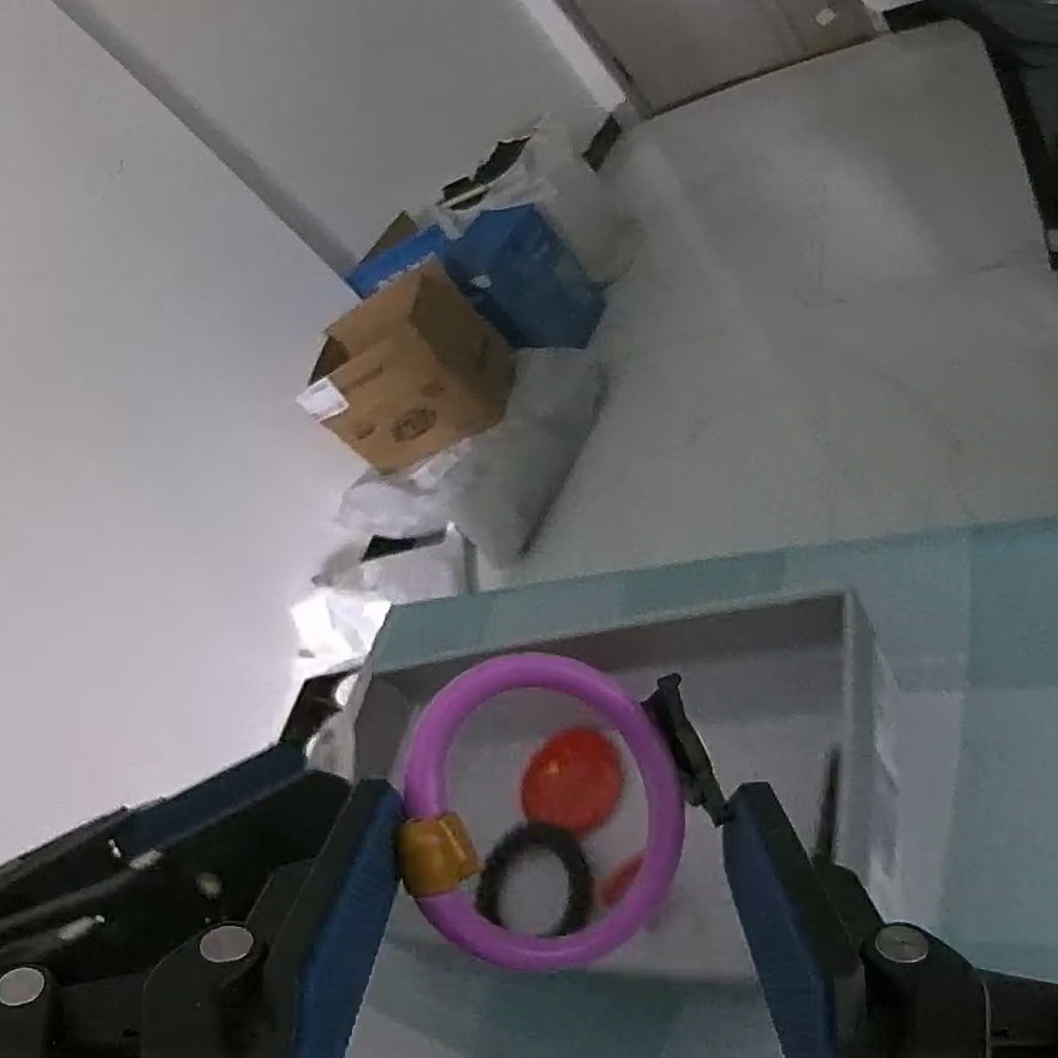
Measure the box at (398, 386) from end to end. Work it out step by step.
Actual span ≈ 29.2 cm
Edges: (341, 438), (479, 316)
Span in pixels = √((479 - 341)² + (438 - 316)²) = 184 px
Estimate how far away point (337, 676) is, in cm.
112.3
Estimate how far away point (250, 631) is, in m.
1.085
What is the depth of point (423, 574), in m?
1.108
